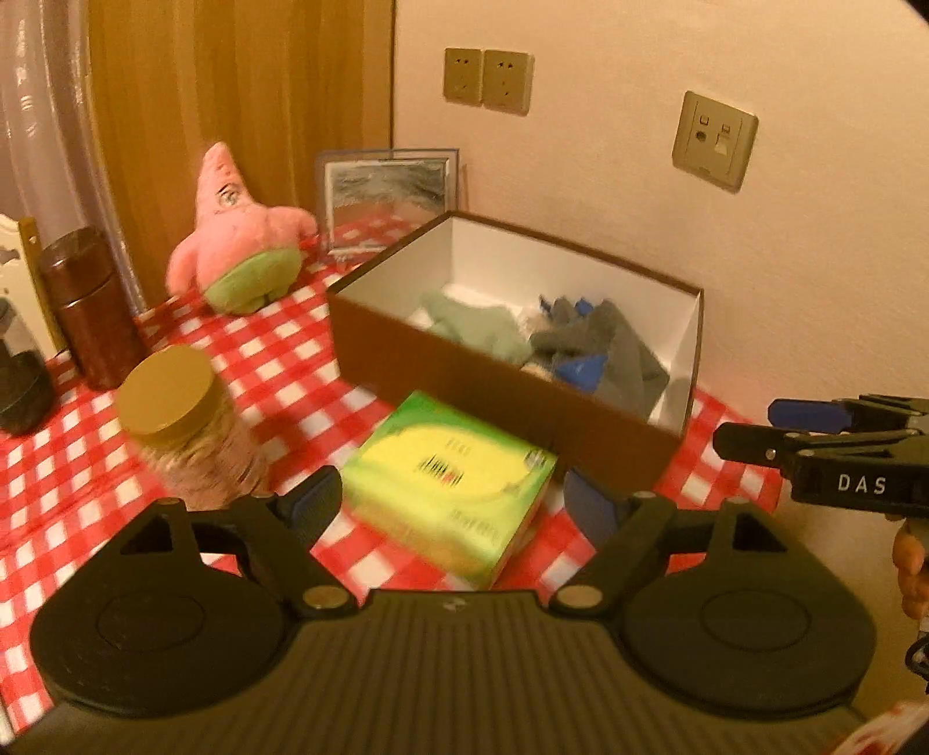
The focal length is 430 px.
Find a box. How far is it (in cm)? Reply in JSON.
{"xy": [456, 488], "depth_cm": 28.8}
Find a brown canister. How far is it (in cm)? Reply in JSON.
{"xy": [85, 310], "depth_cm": 37.5}
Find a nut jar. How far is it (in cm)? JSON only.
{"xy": [179, 415], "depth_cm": 25.9}
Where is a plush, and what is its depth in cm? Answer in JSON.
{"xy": [243, 255], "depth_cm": 50.5}
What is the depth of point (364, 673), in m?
0.044
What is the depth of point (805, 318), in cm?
35.2
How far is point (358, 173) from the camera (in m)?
0.601
